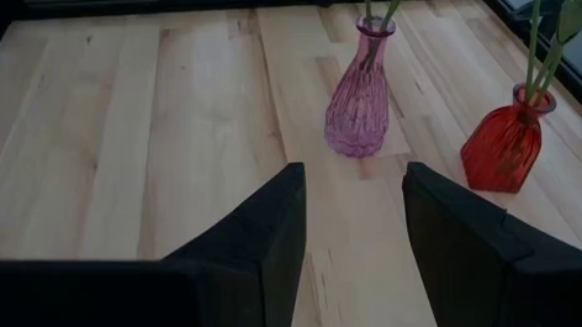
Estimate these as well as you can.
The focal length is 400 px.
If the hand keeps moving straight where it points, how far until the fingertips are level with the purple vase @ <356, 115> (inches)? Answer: 10.6
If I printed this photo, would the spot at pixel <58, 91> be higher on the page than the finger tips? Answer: yes
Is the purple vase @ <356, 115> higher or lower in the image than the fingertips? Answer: higher
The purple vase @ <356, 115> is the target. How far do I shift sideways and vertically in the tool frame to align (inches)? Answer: right 0.9, down 3.4
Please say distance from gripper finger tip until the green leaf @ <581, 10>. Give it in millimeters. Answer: 190
